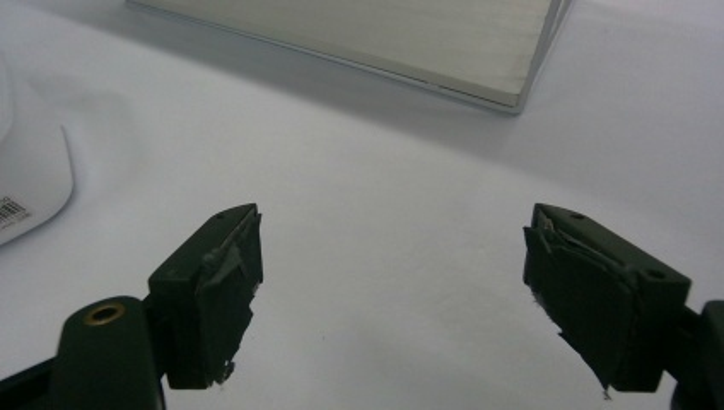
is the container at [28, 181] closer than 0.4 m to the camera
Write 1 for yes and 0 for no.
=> 1
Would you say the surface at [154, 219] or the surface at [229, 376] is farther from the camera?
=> The surface at [154, 219].
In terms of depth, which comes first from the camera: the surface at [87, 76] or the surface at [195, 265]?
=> The surface at [195, 265].
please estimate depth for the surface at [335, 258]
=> Approximately 0.195 m.
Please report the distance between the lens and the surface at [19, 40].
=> Approximately 0.346 m.
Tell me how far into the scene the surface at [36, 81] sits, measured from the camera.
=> Approximately 0.307 m.
